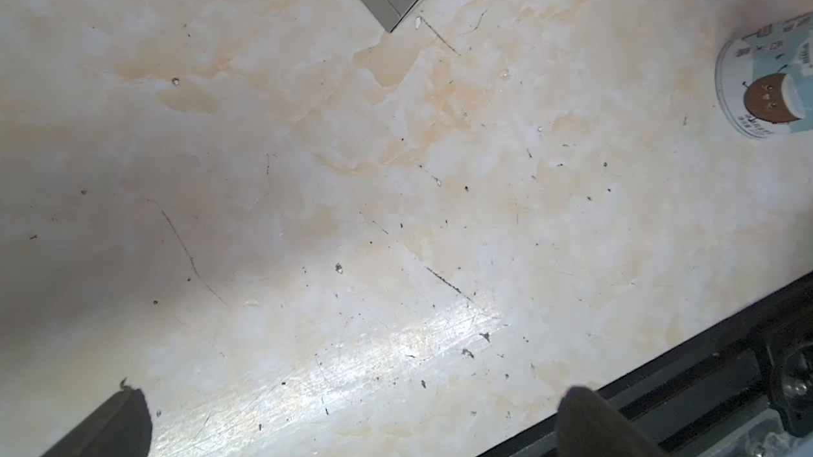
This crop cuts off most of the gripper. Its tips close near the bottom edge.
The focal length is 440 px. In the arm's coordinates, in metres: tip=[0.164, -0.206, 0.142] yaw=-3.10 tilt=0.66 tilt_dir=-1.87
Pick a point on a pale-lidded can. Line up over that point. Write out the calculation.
Pale-lidded can: at (810, 72)
Where the gripper would land: (278, 314)
Gap right in the picture ≈ 0.329 m
Gap up in the picture ≈ 0.131 m
Picture right, in the arm's axes = (cos(yaw), sin(yaw)) = (cos(-3.10), sin(-3.10)) = (-0.999, -0.042)
Picture up, in the arm's axes = (-sin(yaw), cos(yaw)) = (0.042, -0.999)
Move = gap right * picture right + gap up * picture up = 0.329 * (-0.999, -0.042) + 0.131 * (0.042, -0.999) = (-0.323, -0.145) m
New position = tip + move = (0.164, -0.206) + (-0.323, -0.145) = (-0.159, -0.351) m
Length of the move = sqrt((-0.323)^2 + (-0.145)^2) = 0.354 m
Already lined up (within 0.02 m)? 0.354 >= 0.02, so no
